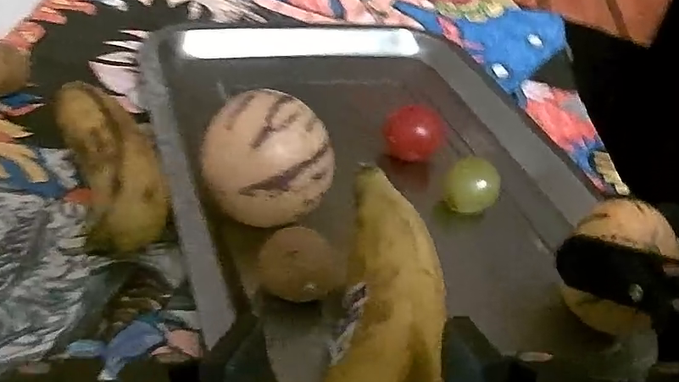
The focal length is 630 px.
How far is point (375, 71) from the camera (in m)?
0.387
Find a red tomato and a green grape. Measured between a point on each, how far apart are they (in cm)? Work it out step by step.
Red tomato: at (413, 134), depth ≈ 30.2 cm
Green grape: at (472, 186), depth ≈ 28.3 cm
Offset in the image plane ≈ 3.6 cm
Depth offset = 30.2 − 28.3 = 1.9 cm
Total distance = √(offset in the image plane² + depth offset²) = √(3.6² + 1.9²) = 4.1 cm
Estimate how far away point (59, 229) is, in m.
0.220
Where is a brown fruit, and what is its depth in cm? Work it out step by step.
Position in the image: (301, 265)
Edges: (257, 265), (343, 265)
Size in pixels = 343 − 257 = 86 px
True size ≈ 3.0 cm
Depth = focal length × true size ÷ size in pixels = 630 × 3.0 ÷ 86 = 22.0 cm
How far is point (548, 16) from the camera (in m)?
0.463
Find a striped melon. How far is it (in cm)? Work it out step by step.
Position in the image: (267, 157)
Edges: (245, 225), (290, 95)
Size in pixels = √((290 − 245)² + (225 − 95)²) = 138 px
True size ≈ 5.2 cm
Depth = focal length × true size ÷ size in pixels = 630 × 5.2 ÷ 138 = 23.7 cm
